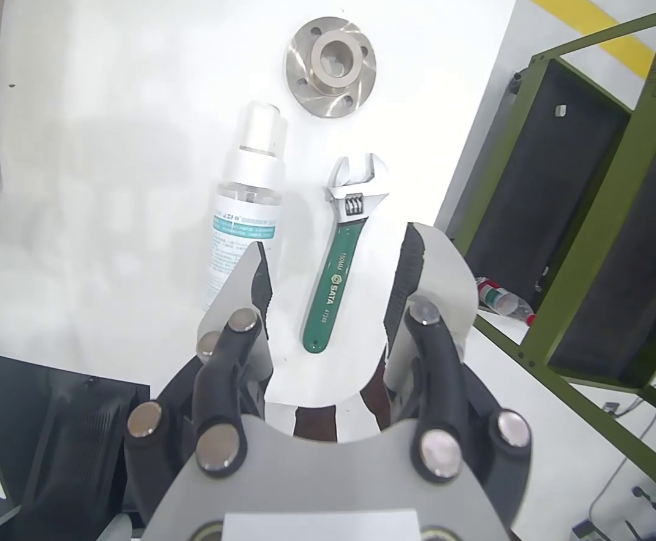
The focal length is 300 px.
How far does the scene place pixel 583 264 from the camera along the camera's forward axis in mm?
466

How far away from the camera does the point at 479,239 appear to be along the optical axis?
0.775 meters

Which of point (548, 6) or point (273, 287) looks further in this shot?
point (548, 6)

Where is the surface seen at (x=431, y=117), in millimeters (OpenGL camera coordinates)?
(71, 107, -194)

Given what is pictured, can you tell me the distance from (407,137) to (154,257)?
195 mm

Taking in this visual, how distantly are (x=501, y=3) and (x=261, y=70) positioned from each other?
17.1 centimetres

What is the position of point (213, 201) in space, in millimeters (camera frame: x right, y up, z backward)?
(-79, 46, -197)

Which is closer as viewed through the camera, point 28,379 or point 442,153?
point 442,153

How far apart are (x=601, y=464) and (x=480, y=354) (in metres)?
1.290

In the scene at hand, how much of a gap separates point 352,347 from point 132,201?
0.193 m

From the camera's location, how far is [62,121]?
16.8cm

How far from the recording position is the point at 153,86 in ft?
0.553

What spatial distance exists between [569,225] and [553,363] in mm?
497

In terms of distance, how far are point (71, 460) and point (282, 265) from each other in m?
0.689

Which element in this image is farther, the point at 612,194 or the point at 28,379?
the point at 28,379

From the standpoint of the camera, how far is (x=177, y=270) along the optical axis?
210 mm

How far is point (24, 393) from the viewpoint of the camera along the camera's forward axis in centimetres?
56.6

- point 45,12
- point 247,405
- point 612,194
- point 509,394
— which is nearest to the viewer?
point 247,405

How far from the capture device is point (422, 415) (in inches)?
2.49

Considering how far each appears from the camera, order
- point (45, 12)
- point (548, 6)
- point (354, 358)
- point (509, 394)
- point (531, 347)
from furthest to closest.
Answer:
point (509, 394)
point (548, 6)
point (531, 347)
point (354, 358)
point (45, 12)

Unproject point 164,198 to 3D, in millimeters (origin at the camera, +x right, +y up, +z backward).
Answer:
(-109, 48, -192)

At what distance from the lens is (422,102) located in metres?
0.190

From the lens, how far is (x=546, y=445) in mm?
1338
